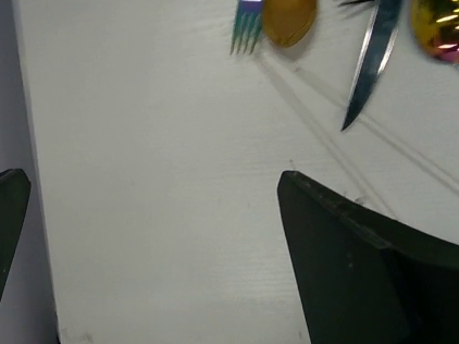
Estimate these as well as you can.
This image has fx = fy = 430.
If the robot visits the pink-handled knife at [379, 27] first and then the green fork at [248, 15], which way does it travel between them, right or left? Left.
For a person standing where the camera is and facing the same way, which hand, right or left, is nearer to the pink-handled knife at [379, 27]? Right.
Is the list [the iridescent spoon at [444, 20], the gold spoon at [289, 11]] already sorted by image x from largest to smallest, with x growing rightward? Yes.
